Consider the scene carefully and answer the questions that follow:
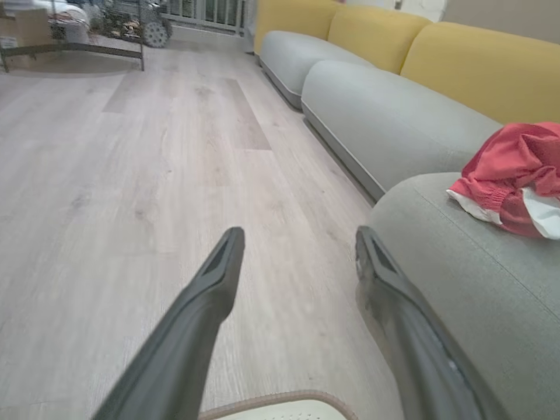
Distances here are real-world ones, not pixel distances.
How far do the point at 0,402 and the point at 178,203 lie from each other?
0.571m

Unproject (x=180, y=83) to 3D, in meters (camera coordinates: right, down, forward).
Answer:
(-0.653, -0.832, 1.901)

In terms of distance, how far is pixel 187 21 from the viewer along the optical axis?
3.279m

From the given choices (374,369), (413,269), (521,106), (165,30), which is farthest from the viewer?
(165,30)

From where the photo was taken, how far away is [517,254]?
0.371m

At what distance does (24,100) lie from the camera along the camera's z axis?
1315 mm

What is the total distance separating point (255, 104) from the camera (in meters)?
1.826

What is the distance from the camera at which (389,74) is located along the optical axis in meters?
1.433

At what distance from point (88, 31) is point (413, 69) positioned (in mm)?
2643

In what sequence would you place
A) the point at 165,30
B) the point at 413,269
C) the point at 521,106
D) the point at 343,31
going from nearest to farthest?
the point at 413,269
the point at 521,106
the point at 343,31
the point at 165,30

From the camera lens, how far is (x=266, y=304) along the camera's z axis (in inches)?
26.23

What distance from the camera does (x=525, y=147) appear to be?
38.6 centimetres

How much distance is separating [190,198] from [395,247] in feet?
2.164

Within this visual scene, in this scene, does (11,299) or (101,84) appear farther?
(101,84)

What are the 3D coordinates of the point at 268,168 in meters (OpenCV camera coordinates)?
(-0.047, -0.171, 1.181)

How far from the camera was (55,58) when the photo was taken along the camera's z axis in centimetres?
187.9

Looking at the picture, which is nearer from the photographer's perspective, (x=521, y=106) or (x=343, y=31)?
(x=521, y=106)

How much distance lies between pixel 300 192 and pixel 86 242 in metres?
0.659

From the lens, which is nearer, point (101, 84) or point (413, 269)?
point (413, 269)

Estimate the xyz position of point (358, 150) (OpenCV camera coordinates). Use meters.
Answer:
(0.310, -0.236, 1.105)

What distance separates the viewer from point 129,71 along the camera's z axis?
6.290ft

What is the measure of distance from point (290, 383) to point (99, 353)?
34.9 cm

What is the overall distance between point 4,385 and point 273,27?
288.0cm
